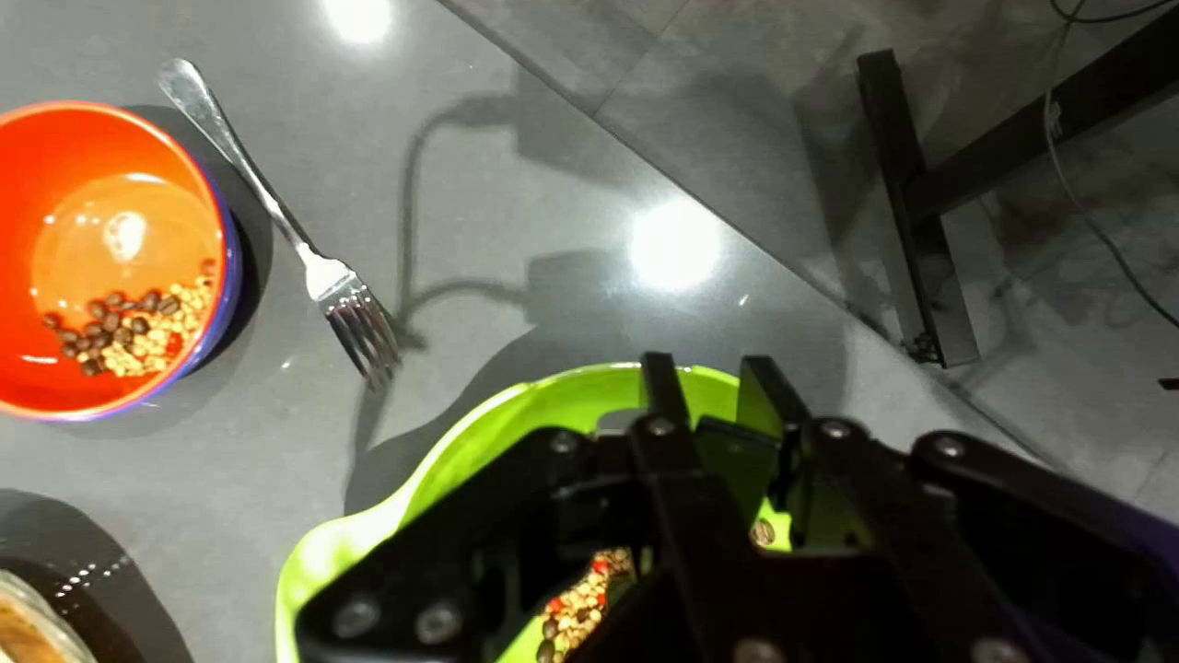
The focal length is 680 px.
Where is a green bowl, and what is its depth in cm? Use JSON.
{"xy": [513, 415], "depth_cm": 26.6}
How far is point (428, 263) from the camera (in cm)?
34.7
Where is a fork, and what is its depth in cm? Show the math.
Position in the image: (350, 307)
Opposite edges: (175, 59), (392, 370)
Span in the image = √((392 − 175)² + (370 − 59)²) = 379 px
Physical span ≈ 20.1 cm
Distance = focal length × physical span ÷ span in the image = 680 × 20.1 ÷ 379 = 36.1 cm
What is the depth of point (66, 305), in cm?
33.5
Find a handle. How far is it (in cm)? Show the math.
Position in the image: (181, 81)
Opposite edges: (166, 62), (309, 252)
Span in the image = √((309 − 166)² + (252 − 62)²) = 238 px
Physical span ≈ 12.9 cm
Distance = focal length × physical span ÷ span in the image = 680 × 12.9 ÷ 238 = 36.9 cm
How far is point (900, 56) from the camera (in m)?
1.290
